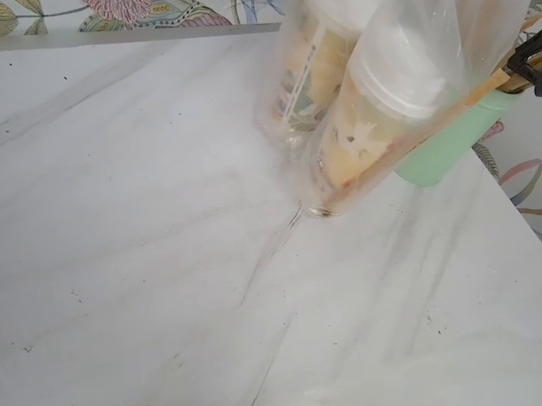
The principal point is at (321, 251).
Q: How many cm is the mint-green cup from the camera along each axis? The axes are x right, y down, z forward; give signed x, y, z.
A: [14.2, -10.1, 51.6]
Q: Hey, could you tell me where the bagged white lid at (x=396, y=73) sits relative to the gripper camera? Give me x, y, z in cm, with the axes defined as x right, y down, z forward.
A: [5.8, -12.1, 31.2]
